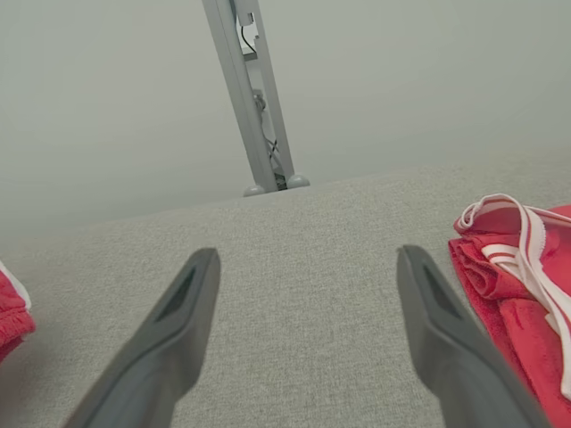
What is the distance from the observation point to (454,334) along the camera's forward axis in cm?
8.0

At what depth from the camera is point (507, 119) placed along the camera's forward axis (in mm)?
699

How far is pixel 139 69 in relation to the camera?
667 millimetres

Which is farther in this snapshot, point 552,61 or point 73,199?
point 73,199

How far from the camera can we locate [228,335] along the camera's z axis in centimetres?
27.8

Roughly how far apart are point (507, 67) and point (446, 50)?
10.0cm

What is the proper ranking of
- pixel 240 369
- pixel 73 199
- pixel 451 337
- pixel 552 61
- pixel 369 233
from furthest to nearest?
pixel 73 199
pixel 552 61
pixel 369 233
pixel 240 369
pixel 451 337

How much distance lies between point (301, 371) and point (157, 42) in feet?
1.851

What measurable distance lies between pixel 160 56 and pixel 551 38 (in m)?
0.584

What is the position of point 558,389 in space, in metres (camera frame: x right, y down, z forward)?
(0.123, 0.079, 0.191)

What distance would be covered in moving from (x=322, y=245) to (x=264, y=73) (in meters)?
0.411

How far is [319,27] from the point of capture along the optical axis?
642mm

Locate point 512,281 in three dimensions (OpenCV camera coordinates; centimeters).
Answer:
(12.4, 3.7, 23.6)

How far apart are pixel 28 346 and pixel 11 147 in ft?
1.733

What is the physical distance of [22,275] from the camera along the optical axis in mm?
402

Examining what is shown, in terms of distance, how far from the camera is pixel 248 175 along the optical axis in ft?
2.468

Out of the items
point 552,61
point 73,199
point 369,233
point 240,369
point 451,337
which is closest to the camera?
point 451,337

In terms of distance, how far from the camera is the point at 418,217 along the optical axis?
355 mm

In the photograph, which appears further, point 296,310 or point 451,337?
point 296,310

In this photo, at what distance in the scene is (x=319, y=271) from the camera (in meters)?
0.317

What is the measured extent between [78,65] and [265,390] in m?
0.607

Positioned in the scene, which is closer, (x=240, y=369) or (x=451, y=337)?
(x=451, y=337)

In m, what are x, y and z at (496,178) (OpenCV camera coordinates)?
(0.189, -0.032, 0.388)
